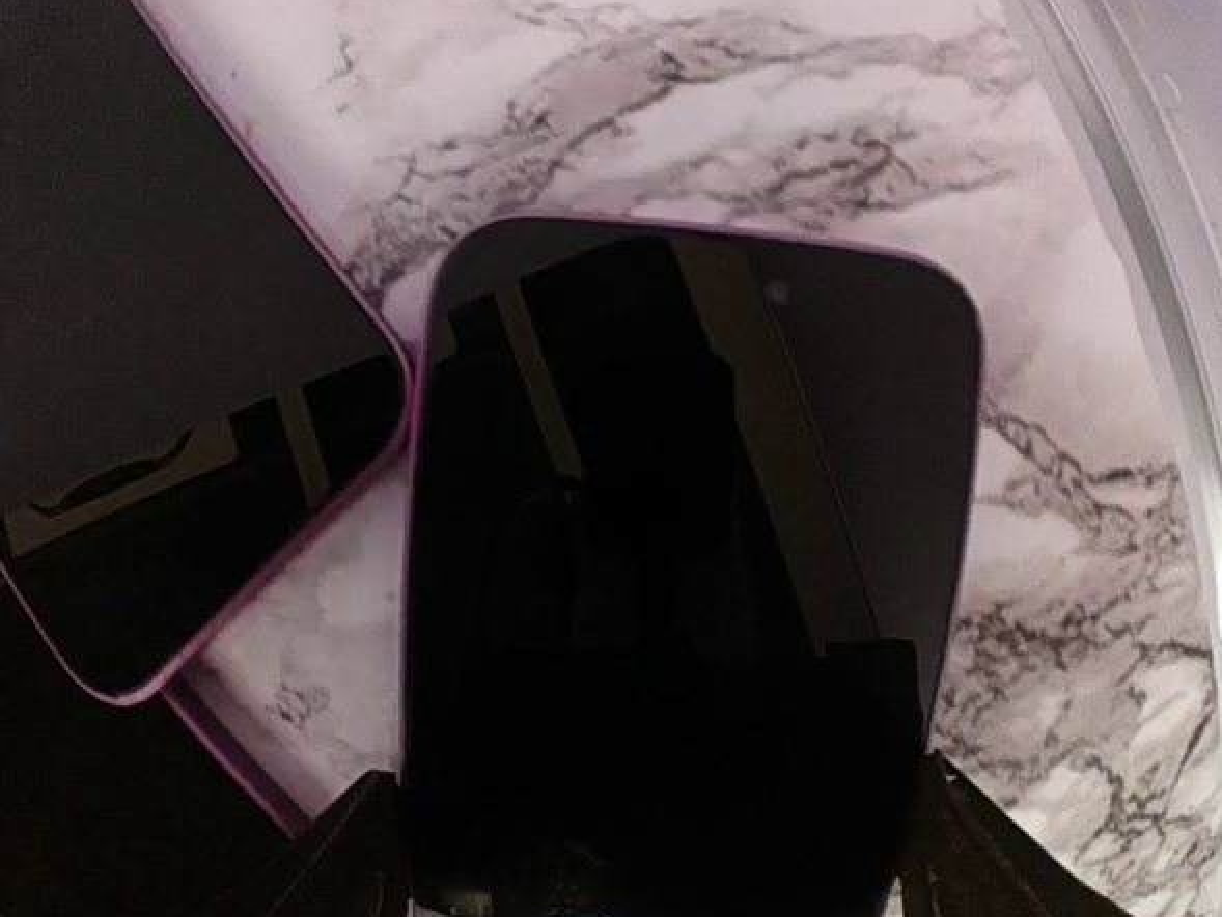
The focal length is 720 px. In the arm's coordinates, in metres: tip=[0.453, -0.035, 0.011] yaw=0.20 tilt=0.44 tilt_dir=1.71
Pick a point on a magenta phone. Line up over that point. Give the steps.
Magenta phone: pixel (200, 386)
Spot straight below the gripper: (654, 812)
Error right in the picture ≈ -0.059 m
Error up in the picture ≈ 0.061 m
Picture right, in the arm's axes = (cos(yaw), sin(yaw)) = (cos(0.20), sin(0.20)) = (0.980, 0.199)
Picture up, in the arm's axes = (-sin(yaw), cos(yaw)) = (-0.199, 0.980)
Move = error right · picture right + error up · picture up = -0.059 · (0.980, 0.199) + 0.061 · (-0.199, 0.980) = (-0.070, 0.048) m
Target = tip + move = (0.453, -0.035) + (-0.070, 0.048) = (0.383, 0.013) m
Distance to move = √((-0.070)² + 0.048²) = 0.085 m
Lined up before moving (within 0.02 m)? 0.085 ≥ 0.02, so no
